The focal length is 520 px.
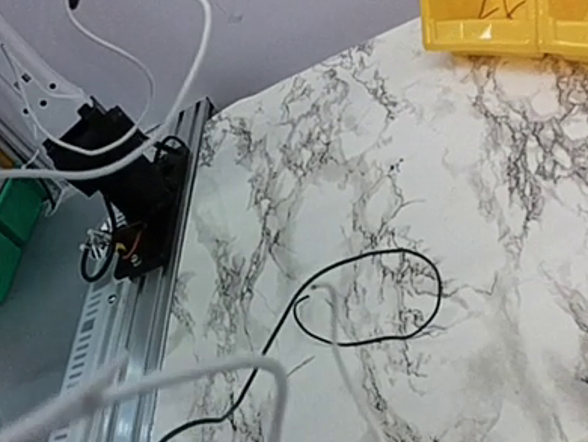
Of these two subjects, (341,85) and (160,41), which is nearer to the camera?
(341,85)

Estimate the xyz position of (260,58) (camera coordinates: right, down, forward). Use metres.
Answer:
(-0.043, -0.225, 0.696)

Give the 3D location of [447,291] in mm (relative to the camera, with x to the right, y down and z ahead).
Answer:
(97, 43, 317)

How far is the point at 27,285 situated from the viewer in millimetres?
629

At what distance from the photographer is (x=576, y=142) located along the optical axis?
342 mm

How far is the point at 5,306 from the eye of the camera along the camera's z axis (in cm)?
62.6

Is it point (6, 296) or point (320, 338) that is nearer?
point (320, 338)

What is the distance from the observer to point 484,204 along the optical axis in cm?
34.9

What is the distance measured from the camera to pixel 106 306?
0.49m

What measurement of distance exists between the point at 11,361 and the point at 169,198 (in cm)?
26.7

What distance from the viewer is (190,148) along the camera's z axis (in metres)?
0.64

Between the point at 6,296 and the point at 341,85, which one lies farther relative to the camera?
the point at 6,296

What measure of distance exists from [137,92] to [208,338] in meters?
0.47

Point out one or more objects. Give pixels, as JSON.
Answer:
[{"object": "white cable", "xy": [210, 371]}, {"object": "black cable", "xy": [389, 320]}]

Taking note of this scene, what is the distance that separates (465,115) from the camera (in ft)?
1.39

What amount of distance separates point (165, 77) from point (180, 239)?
12.48 inches

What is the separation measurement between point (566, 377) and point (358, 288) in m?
0.16

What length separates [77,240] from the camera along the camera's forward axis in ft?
2.09
